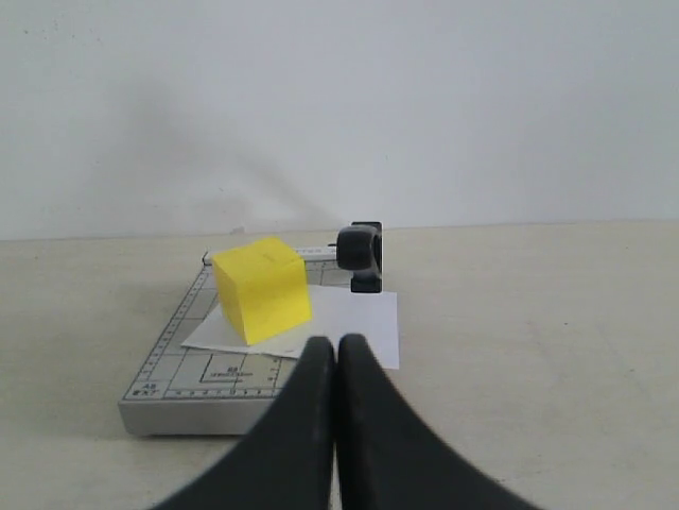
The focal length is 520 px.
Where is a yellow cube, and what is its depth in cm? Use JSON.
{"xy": [260, 276], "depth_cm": 41.9}
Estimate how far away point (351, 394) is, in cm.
9.0
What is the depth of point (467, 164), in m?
0.666
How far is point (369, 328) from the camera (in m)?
0.446
